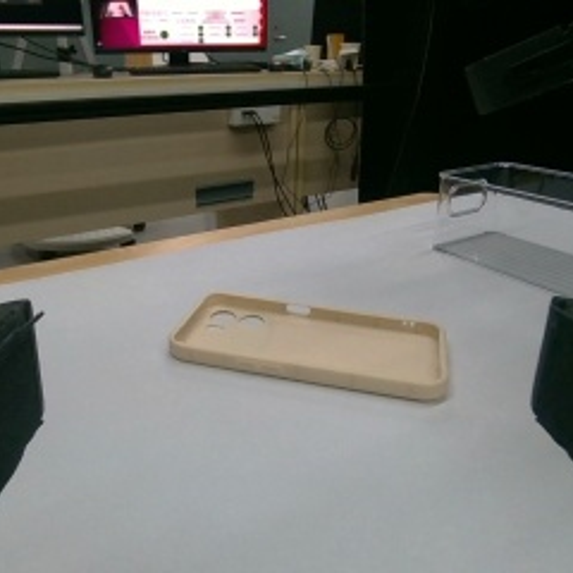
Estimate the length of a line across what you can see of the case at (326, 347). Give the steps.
Physical size ≈ 17.0 cm
Edges: (179, 326), (446, 364)
Size in the image = sqrt((446 - 179)^2 + (364 - 326)^2) = 270 px
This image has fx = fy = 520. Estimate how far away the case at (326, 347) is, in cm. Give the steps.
Distance from the camera = focal length * physical size / size in the image = 520 * 17.0 / 270 = 32.7 cm
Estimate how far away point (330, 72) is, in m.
1.744
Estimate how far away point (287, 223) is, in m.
0.647
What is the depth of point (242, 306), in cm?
39.1
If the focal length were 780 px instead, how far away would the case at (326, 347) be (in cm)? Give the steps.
Distance from the camera = focal length * physical size / size in the image = 780 * 17.0 / 270 = 49.1 cm
